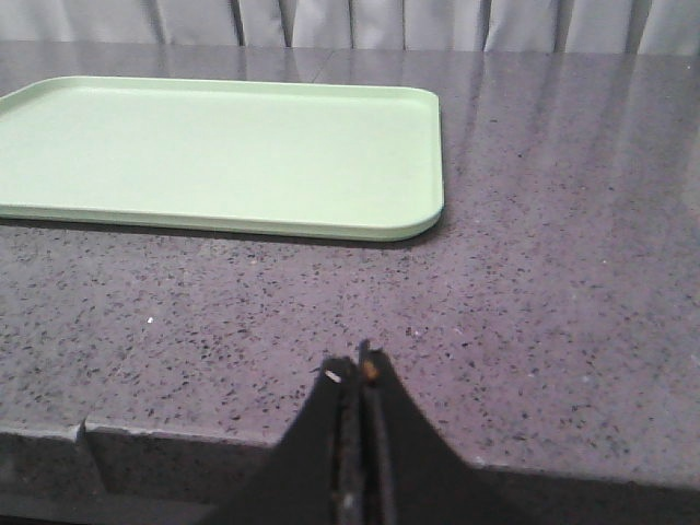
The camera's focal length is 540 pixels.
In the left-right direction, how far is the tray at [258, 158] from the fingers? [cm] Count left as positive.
6.8

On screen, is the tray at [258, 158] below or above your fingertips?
above

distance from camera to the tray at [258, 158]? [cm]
38.5

